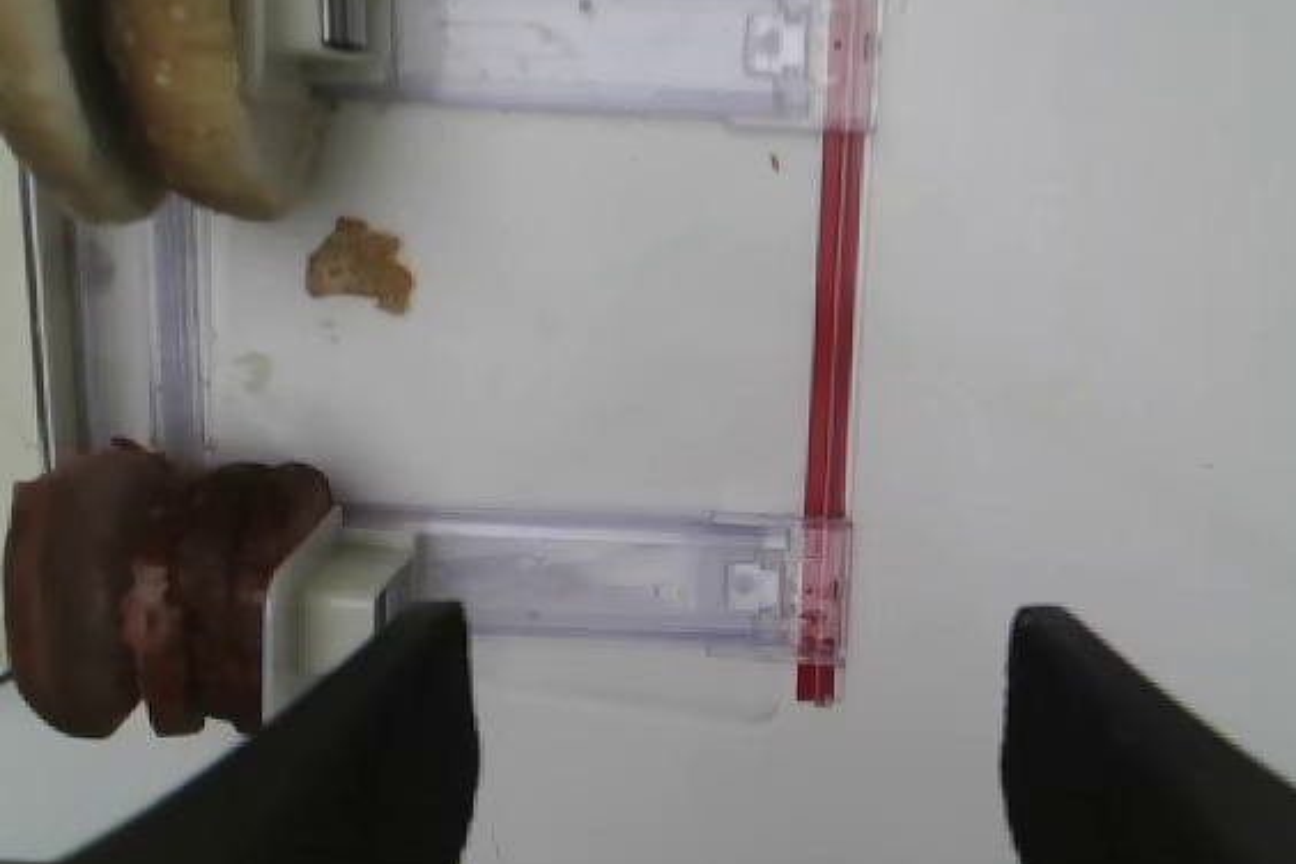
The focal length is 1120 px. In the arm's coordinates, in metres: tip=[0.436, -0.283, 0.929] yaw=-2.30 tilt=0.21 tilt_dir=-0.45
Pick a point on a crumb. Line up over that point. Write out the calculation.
Crumb: pixel (355, 263)
Going straight down, the gripper lands at: (774, 399)
Offset right in the image ≈ -0.105 m
Offset up in the image ≈ 0.034 m
Image right, in the arm's axes = (cos(yaw), sin(yaw)) = (cos(-2.30), sin(-2.30)) = (-0.666, -0.746)
Image up, in the arm's axes = (-sin(yaw), cos(yaw)) = (0.746, -0.666)
Move = offset right · image right + offset up · image up = -0.105 · (-0.666, -0.746) + 0.034 · (0.746, -0.666) = (0.095, 0.056) m
Target = tip + move = (0.436, -0.283) + (0.095, 0.056) = (0.531, -0.227) m
Length of the move = √(0.095² + 0.056²) = 0.110 m
Already lined up (within 0.02 m)? 0.110 ≥ 0.02, so no
